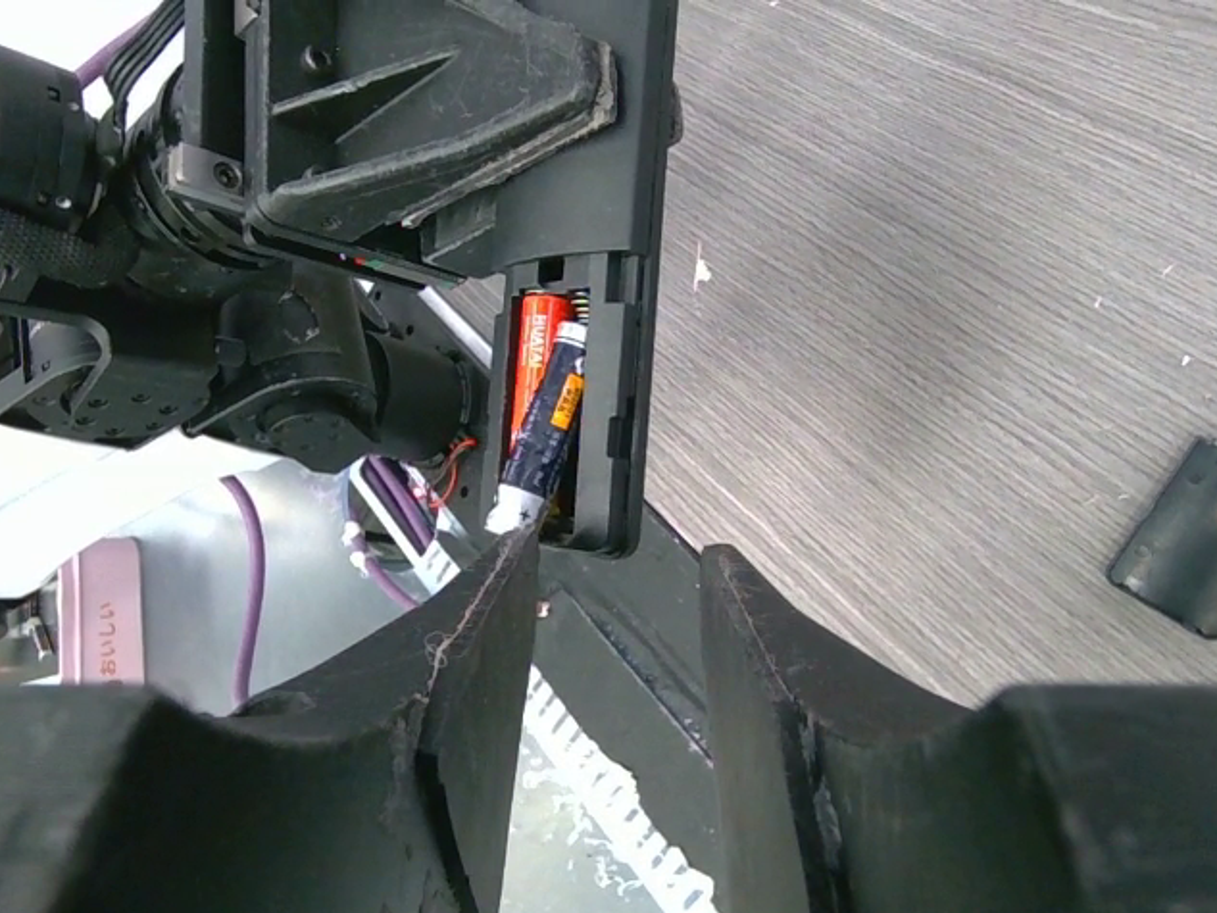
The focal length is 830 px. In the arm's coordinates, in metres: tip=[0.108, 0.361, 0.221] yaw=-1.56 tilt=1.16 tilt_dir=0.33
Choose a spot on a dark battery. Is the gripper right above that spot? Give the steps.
Dark battery: at (543, 443)
Going straight down, the gripper lands at: (641, 560)
Offset right in the image ~ -0.012 m
Offset up in the image ~ 0.021 m
Image right, in the arm's axes = (cos(yaw), sin(yaw)) = (cos(-1.56), sin(-1.56)) = (0.011, -1.000)
Image up, in the arm's axes = (-sin(yaw), cos(yaw)) = (1.000, 0.011)
Move = offset right * image right + offset up * image up = -0.012 * (0.011, -1.000) + 0.021 * (1.000, 0.011) = (0.021, 0.012) m
New position = tip + move = (0.108, 0.361) + (0.021, 0.012) = (0.129, 0.373) m
Length of the move = sqrt(0.021**2 + 0.012**2) = 0.024 m
Lined up (within 0.02 m)? 0.024 >= 0.02, so no
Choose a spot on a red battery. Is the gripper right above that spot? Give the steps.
Red battery: at (537, 331)
Going straight down, the gripper lands at: (641, 560)
Offset right in the image ~ -0.016 m
Offset up in the image ~ 0.044 m
Image right, in the arm's axes = (cos(yaw), sin(yaw)) = (cos(-1.56), sin(-1.56)) = (0.011, -1.000)
Image up, in the arm's axes = (-sin(yaw), cos(yaw)) = (1.000, 0.011)
Move = offset right * image right + offset up * image up = -0.016 * (0.011, -1.000) + 0.044 * (1.000, 0.011) = (0.044, 0.016) m
New position = tip + move = (0.108, 0.361) + (0.044, 0.016) = (0.152, 0.377) m
Length of the move = sqrt(0.044**2 + 0.016**2) = 0.047 m
Lined up (within 0.02 m)? 0.047 >= 0.02, so no
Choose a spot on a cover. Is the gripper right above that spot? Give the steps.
Cover: at (1216, 533)
Going straight down, the gripper lands at: (641, 560)
Offset right in the image ~ 0.089 m
Offset up in the image ~ 0.014 m
Image right, in the arm's axes = (cos(yaw), sin(yaw)) = (cos(-1.56), sin(-1.56)) = (0.011, -1.000)
Image up, in the arm's axes = (-sin(yaw), cos(yaw)) = (1.000, 0.011)
Move = offset right * image right + offset up * image up = 0.089 * (0.011, -1.000) + 0.014 * (1.000, 0.011) = (0.015, -0.089) m
New position = tip + move = (0.108, 0.361) + (0.015, -0.089) = (0.123, 0.272) m
Length of the move = sqrt(0.015**2 + (-0.089)**2) = 0.090 m
Lined up (within 0.02 m)? 0.090 >= 0.02, so no
